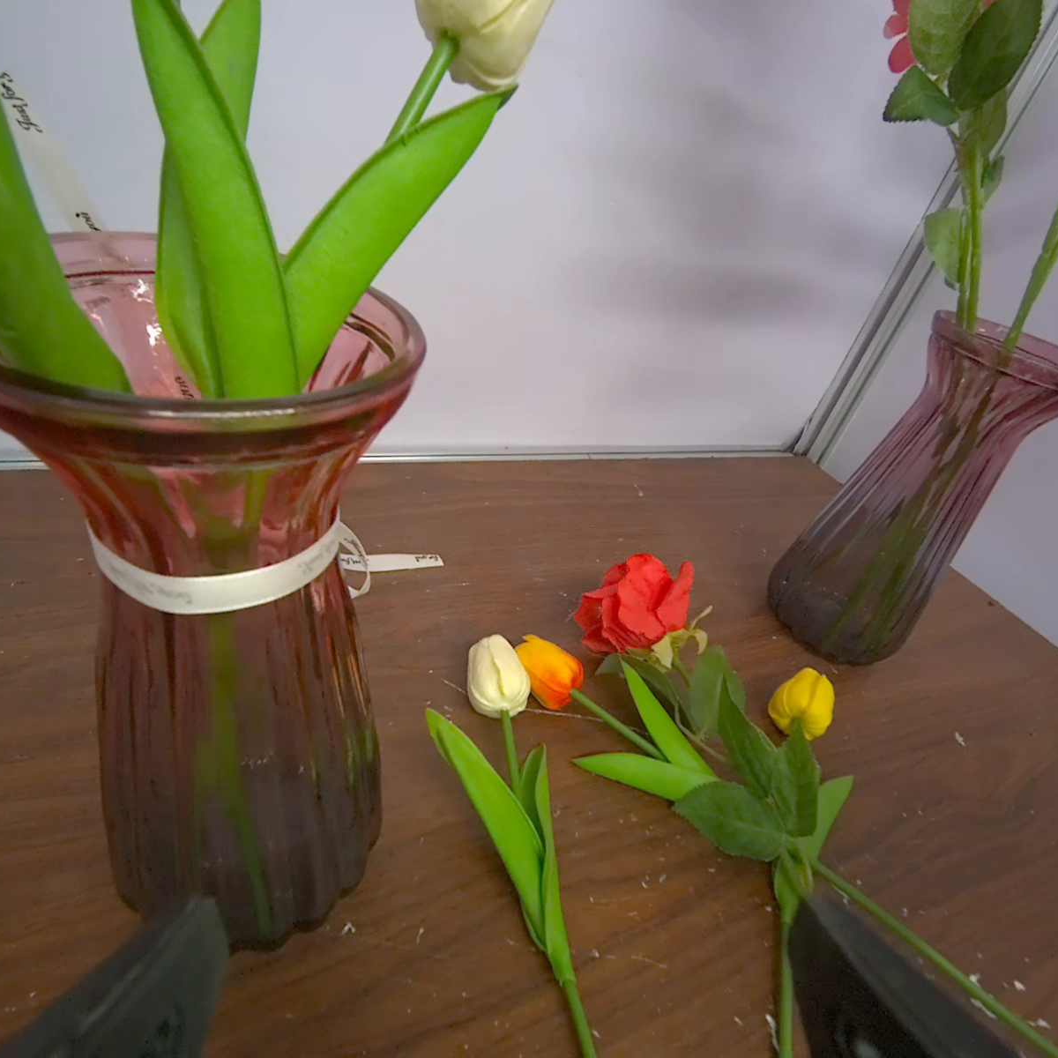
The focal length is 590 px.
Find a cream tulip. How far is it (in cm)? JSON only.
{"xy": [494, 46], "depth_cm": 14.4}
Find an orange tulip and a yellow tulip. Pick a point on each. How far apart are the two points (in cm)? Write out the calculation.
Orange tulip: pixel (553, 666), depth ~ 34.5 cm
Yellow tulip: pixel (800, 699), depth ~ 37.1 cm
Offset in the image plane ~ 15.8 cm
Depth offset = 37.1 - 34.5 = 2.6 cm
Total distance = sqrt(offset in the image plane**2 + depth offset**2) = sqrt(15.8**2 + 2.6**2) = 16.0 cm
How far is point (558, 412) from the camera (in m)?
0.605
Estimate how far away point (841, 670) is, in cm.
44.9
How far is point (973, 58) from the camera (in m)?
0.294
